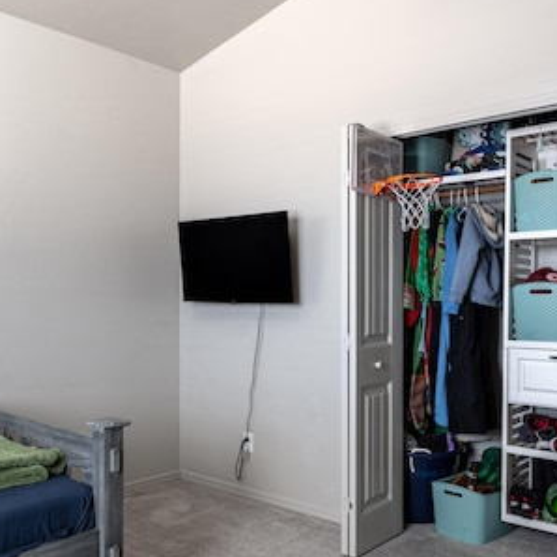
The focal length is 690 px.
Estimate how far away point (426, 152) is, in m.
3.66
